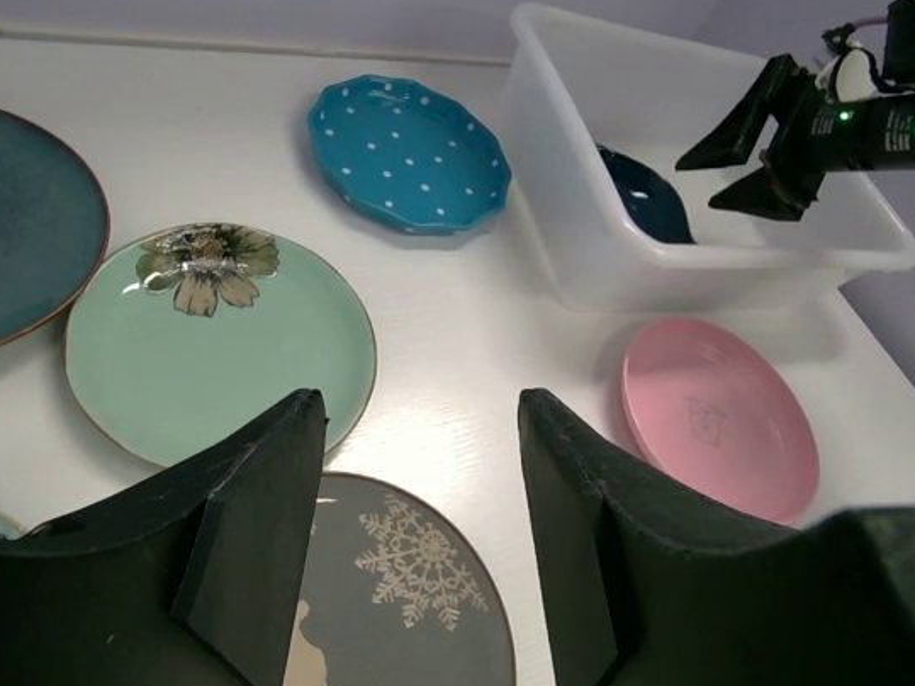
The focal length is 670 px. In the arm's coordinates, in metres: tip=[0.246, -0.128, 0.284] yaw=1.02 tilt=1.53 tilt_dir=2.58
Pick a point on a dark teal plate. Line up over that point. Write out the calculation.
Dark teal plate: at (0, 206)
Going straight down, the gripper lands at: (252, 645)
Gap right in the picture ≈ -0.208 m
Gap up in the picture ≈ 0.250 m
Picture right, in the arm's axes = (cos(yaw), sin(yaw)) = (cos(1.02), sin(1.02)) = (0.523, 0.852)
Picture up, in the arm's axes = (-sin(yaw), cos(yaw)) = (-0.852, 0.523)
Move = gap right · picture right + gap up · picture up = -0.208 · (0.523, 0.852) + 0.250 · (-0.852, 0.523) = (-0.322, -0.046) m
New position = tip + move = (0.246, -0.128) + (-0.322, -0.046) = (-0.076, -0.174) m
Distance to move = √((-0.322)² + (-0.046)²) = 0.325 m
Lined up before moving (within 0.02 m)? 0.325 ≥ 0.02, so no
